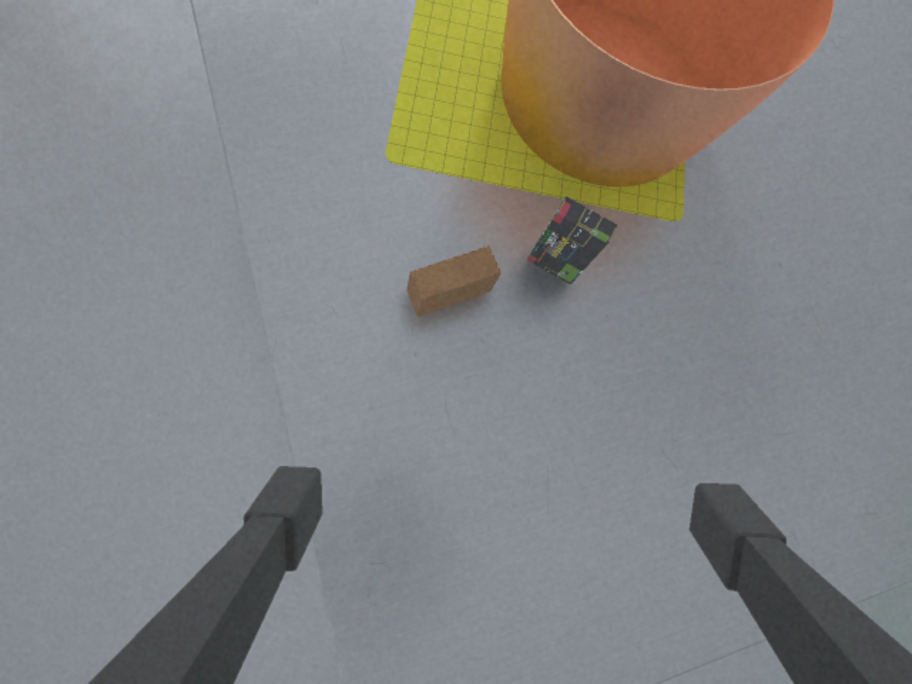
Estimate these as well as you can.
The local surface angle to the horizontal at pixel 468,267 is 0 degrees.
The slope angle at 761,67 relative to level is 84 degrees.
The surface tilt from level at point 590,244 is 90 degrees.
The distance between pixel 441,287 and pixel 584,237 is 10cm.
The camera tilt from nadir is 18 degrees.
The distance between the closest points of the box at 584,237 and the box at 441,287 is 4cm.
